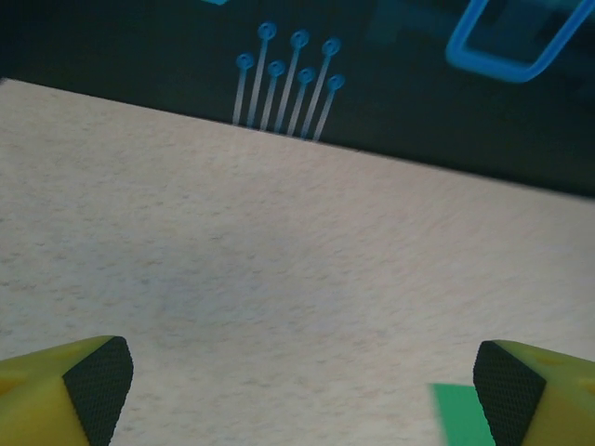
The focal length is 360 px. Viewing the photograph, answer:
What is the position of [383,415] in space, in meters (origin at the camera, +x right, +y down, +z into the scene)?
(0.067, 0.150, 0.279)

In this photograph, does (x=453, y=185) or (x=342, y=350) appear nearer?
(x=342, y=350)

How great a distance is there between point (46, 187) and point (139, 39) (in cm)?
19.6

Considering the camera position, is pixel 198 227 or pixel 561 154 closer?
pixel 198 227

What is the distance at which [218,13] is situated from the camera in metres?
0.388

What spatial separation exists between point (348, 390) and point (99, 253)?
0.771 ft

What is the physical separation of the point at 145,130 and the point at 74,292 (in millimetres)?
216

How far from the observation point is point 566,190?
1.965 ft

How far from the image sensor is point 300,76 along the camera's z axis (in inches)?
17.40

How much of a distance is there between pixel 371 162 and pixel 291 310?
26.2cm

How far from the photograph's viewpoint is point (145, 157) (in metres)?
0.392

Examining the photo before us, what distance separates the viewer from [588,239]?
20.25 inches

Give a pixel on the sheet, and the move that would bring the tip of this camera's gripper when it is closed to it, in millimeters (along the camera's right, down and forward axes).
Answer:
(460,416), offset (133, 126, 202)

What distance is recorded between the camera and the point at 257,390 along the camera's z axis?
26.8 cm

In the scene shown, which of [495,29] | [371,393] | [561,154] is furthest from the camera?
[561,154]

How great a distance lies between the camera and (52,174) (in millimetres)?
347

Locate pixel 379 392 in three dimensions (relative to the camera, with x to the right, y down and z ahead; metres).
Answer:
(0.066, 0.137, 0.291)

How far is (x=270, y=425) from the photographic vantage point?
0.254 m
